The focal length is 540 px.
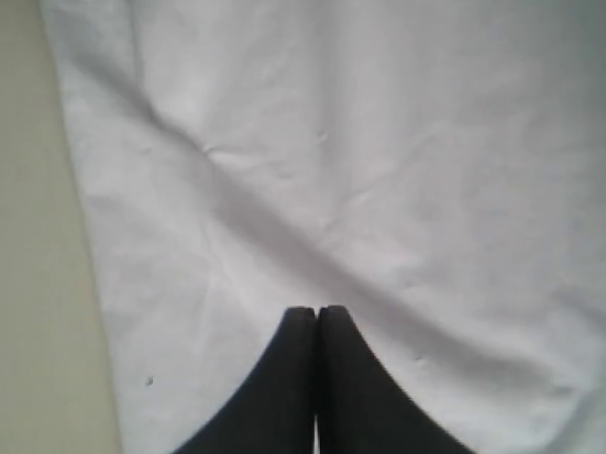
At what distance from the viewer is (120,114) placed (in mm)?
249

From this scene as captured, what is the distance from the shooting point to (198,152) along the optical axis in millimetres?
239

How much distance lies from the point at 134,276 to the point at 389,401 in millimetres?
177

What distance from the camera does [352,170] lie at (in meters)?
0.23

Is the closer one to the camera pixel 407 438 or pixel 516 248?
pixel 407 438

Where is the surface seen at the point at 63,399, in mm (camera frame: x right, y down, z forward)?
(-100, 72, 236)

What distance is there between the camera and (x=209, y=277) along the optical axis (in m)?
0.23

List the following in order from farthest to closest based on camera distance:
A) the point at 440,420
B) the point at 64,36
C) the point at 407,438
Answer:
the point at 64,36, the point at 440,420, the point at 407,438

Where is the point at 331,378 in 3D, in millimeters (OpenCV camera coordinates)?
(5, 24, 89)

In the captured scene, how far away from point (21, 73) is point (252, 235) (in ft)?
0.47

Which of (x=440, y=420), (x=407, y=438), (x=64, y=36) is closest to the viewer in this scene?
(x=407, y=438)

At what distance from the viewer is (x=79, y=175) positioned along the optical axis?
24.9 cm

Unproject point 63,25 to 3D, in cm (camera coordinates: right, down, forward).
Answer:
(-11.7, -9.8, 26.3)

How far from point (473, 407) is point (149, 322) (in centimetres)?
13.4

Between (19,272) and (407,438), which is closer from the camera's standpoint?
(407,438)

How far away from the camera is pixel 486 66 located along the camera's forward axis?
22.9cm

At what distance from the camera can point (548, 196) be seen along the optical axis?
21.8cm

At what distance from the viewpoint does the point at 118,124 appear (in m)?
0.25

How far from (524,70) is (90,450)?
0.24m

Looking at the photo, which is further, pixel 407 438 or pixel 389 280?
pixel 389 280

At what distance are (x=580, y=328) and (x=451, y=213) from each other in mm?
64

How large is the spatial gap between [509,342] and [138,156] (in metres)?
0.17

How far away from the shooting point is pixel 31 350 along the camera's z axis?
0.24 metres
